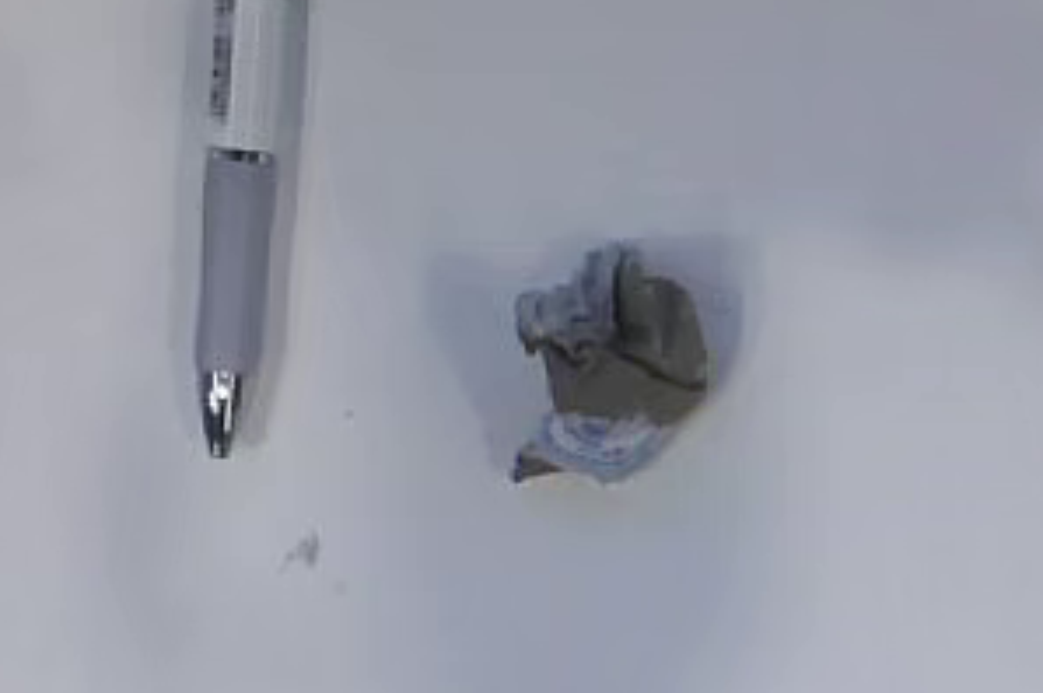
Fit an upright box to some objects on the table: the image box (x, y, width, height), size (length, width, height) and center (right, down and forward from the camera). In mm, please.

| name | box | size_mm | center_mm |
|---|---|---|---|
| crumpled gray paper | [511, 245, 199, 238] | [42, 32, 30] | [17, 5, 304] |

